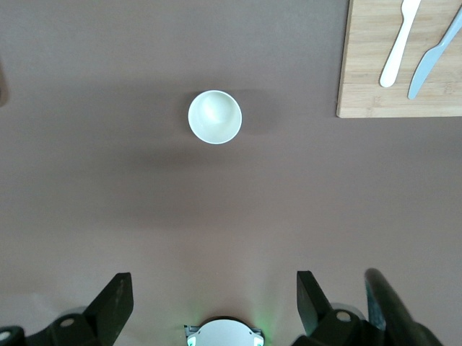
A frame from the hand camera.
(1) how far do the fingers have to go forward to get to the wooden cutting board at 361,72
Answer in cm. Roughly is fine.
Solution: 29 centimetres
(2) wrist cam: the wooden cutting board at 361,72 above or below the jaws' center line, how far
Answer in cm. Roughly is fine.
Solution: Up 19 centimetres
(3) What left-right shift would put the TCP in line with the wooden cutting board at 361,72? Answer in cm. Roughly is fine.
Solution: Right 21 centimetres
